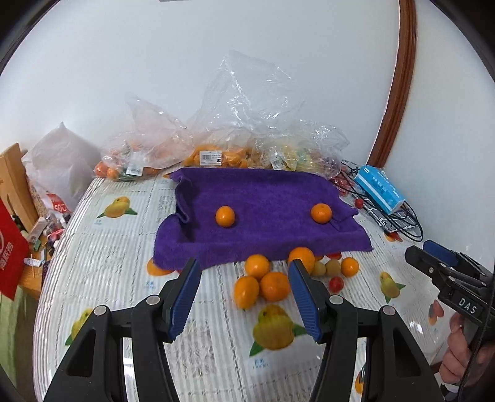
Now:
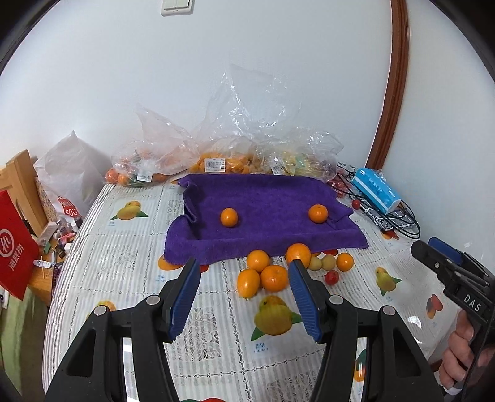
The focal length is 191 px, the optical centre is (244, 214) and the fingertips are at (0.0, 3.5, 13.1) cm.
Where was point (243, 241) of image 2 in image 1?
[240, 244]
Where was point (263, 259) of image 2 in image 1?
[263, 265]
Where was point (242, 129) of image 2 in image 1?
[242, 119]
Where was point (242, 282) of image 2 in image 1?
[240, 290]
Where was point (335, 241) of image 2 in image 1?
[338, 244]
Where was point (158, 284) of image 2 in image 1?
[146, 291]
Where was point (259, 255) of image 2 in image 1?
[258, 260]
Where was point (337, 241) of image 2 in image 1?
[340, 243]
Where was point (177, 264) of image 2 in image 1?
[167, 269]
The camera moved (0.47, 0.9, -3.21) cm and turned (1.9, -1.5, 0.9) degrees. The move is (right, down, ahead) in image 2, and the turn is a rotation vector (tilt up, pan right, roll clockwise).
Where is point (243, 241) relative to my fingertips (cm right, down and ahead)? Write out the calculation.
Same point in image 1: (240, 244)
Lens distortion: small
With the camera's turn undone = (240, 244) rotated by (-1.9, 1.5, -0.9) degrees = (246, 251)
Shift in y = 251 - 241 = 10 px
Pixels from centre = 251 - 214 = 37 px
Depth = (focal length · move down - pixels from centre · move ahead) / shift = (191 · 0.9 - 37 · (-3.21)) / 10 = (171.9 - (-118.77)) / 10 = 290.67 / 10 = 29.1 cm
Right of the camera = (x - centre x) · depth / focal length = (243 - 244) · 29.1 / 191 = -0.2 cm
Down from the camera = (y - centre y) · depth / focal length = (241 - 214) · 29.1 / 191 = 4.1 cm
From the fingertips = (right, down, depth) - fingertips = (-0.2, 4.1, 29.1) - (0.0, 3.5, 13.1) = (-0.2, 0.6, 16.0) cm
Between the fingers? no
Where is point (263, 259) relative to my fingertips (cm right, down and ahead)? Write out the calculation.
Same point in image 1: (263, 265)
Lens distortion: small
With the camera's turn undone = (263, 265) rotated by (-1.9, 1.5, -0.9) degrees = (269, 272)
Shift in y = 272 - 259 = 13 px
Pixels from centre = 272 - 214 = 58 px
Depth = (focal length · move down - pixels from centre · move ahead) / shift = (191 · 0.9 - 58 · (-3.21)) / 13 = (171.9 - (-186.18)) / 13 = 358.08 / 13 = 27.5 cm
Right of the camera = (x - centre x) · depth / focal length = (263 - 244) · 27.5 / 191 = 2.7 cm
Down from the camera = (y - centre y) · depth / focal length = (259 - 214) · 27.5 / 191 = 6.5 cm
From the fingertips = (right, down, depth) - fingertips = (2.7, 6.5, 27.5) - (0.0, 3.5, 13.1) = (2.7, 3.0, 14.4) cm
Between the fingers? no
